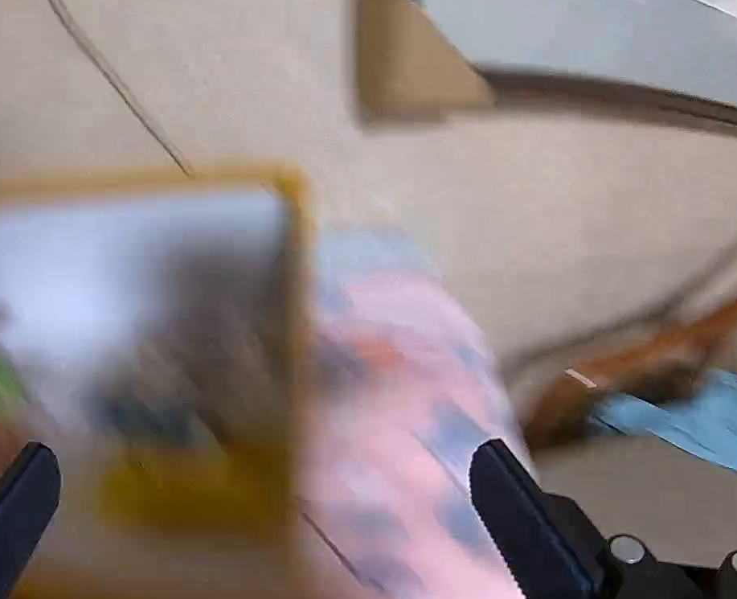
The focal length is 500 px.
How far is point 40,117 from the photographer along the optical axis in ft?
0.921

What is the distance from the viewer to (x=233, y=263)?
30.2cm

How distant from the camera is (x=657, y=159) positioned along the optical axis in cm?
47.0

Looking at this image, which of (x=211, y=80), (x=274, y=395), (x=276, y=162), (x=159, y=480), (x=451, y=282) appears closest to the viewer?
(x=159, y=480)

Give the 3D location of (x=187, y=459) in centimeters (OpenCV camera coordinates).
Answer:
(-8.6, 7.9, 22.2)

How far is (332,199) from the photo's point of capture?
1.325 ft

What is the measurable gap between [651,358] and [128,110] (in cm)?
58.1

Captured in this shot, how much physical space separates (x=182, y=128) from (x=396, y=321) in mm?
209

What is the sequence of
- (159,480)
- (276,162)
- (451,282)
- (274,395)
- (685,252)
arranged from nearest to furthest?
(159,480) < (274,395) < (276,162) < (451,282) < (685,252)

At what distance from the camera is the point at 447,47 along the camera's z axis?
289 mm

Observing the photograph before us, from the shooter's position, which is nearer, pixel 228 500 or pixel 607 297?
pixel 228 500

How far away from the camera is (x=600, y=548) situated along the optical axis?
73 millimetres

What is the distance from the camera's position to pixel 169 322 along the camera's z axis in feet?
1.078

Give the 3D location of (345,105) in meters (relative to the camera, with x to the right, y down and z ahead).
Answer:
(-0.013, -0.145, 0.352)

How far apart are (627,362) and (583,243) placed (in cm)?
14.3

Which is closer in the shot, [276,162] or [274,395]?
[274,395]

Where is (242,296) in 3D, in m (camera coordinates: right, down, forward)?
(-0.083, -0.002, 0.320)

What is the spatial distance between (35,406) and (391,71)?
0.320 meters

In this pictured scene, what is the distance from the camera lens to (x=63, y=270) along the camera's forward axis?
0.952 feet

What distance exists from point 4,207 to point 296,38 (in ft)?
0.753

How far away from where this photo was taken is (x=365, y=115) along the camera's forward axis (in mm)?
361

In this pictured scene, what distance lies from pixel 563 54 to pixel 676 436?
52.9cm

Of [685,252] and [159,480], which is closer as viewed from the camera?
[159,480]
